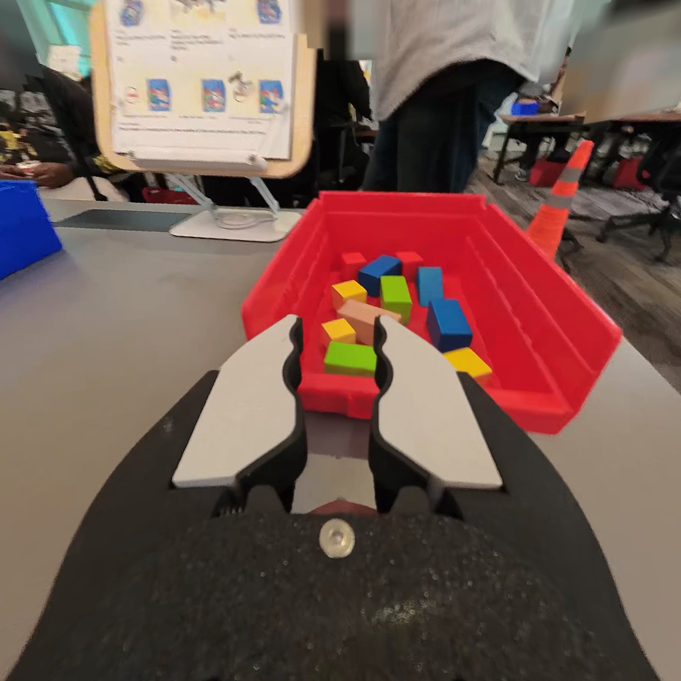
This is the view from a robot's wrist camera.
**Question:** Give me the direct distance from the point at (95, 409) to the point at (665, 177). (in centimetres)
**Answer:** 296.1 centimeters

**Question:** What's the straight distance from the point at (339, 596) over to the point at (418, 282), in centimetres?
**Answer:** 35.6 centimeters

**Question:** How far off is the point at (43, 317) from whoever took this picture, in centimetres?
**Answer:** 34.2 centimeters

**Question:** How much distance separates the camera from the point at (339, 596), in centimetres?
**Answer:** 4.3 centimeters

**Question:** Any idea how far the point at (43, 317) is from the point at (476, 94), in centimetres?
**Answer:** 79.9 centimeters

**Question:** What margin of depth does the point at (95, 409) have over the point at (440, 477), in centimetres?
**Answer:** 17.9 centimeters

**Question:** How far from the camera would you say the point at (418, 282) is, in centimetres?
**Answer:** 36.5 centimeters

